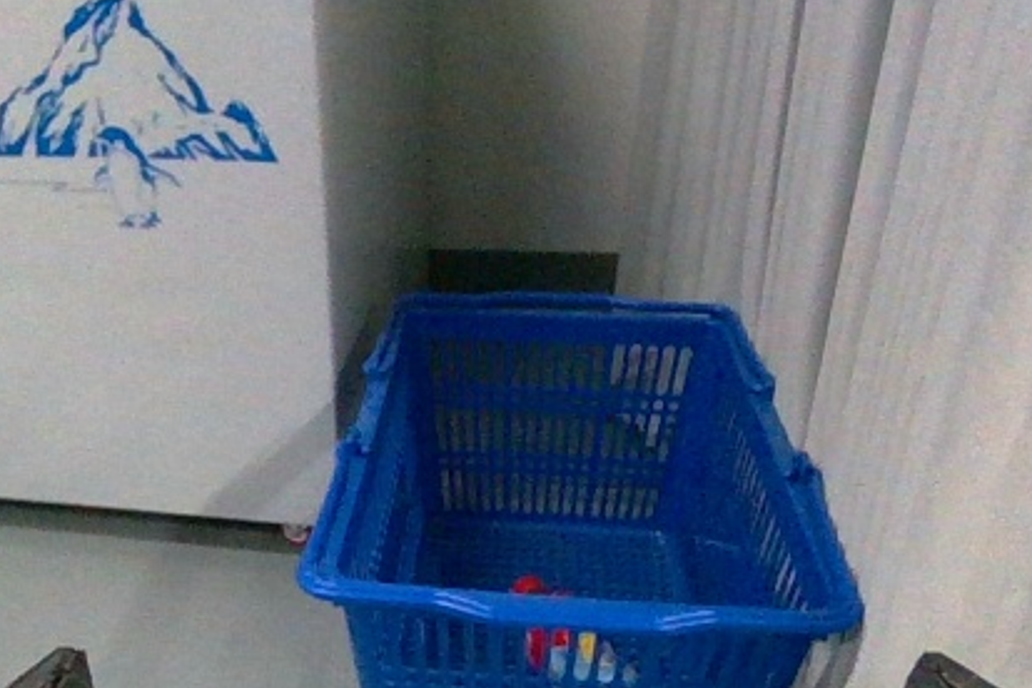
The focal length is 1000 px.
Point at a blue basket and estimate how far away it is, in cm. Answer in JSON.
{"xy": [592, 447], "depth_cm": 95.6}
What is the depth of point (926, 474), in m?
0.508
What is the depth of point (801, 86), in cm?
66.5
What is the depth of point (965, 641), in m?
0.508
